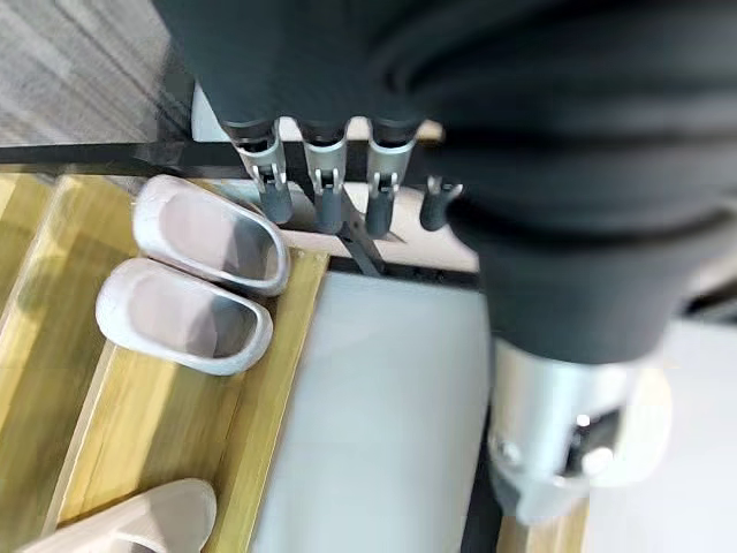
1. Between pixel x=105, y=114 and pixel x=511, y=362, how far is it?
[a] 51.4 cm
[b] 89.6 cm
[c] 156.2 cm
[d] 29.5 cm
[b]
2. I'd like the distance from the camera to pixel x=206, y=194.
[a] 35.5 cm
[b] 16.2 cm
[a]
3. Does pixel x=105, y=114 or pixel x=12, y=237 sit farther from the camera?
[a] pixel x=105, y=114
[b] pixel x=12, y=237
[a]
